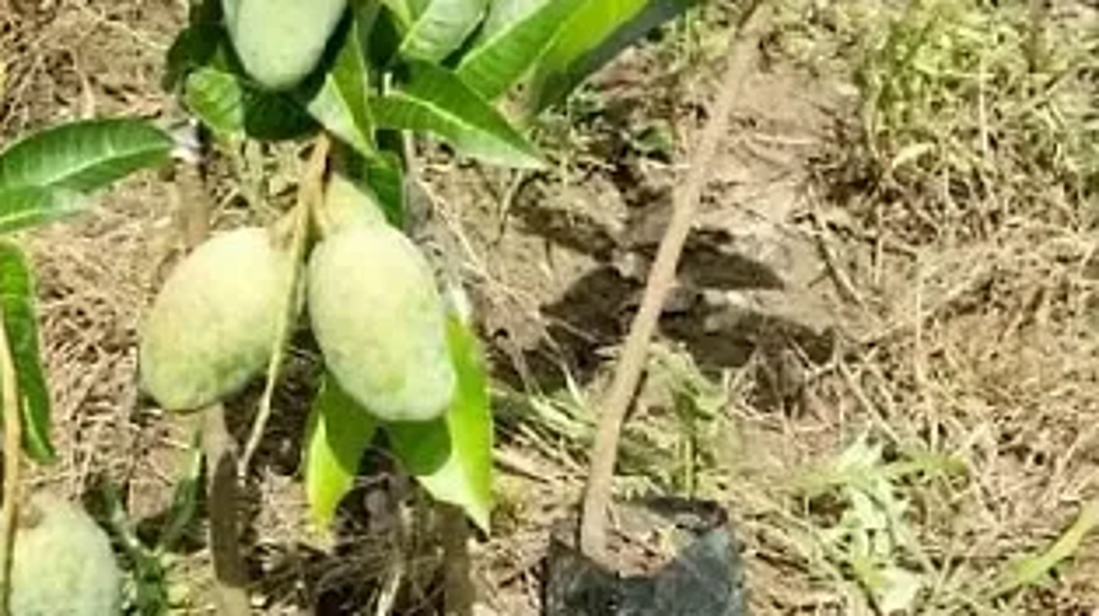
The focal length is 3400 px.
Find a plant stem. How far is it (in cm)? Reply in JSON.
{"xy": [12, 470], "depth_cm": 158.9}
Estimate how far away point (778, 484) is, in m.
2.15
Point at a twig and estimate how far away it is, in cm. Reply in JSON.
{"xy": [292, 295], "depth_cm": 155.9}
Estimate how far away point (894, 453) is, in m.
2.21
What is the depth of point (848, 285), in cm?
236.4
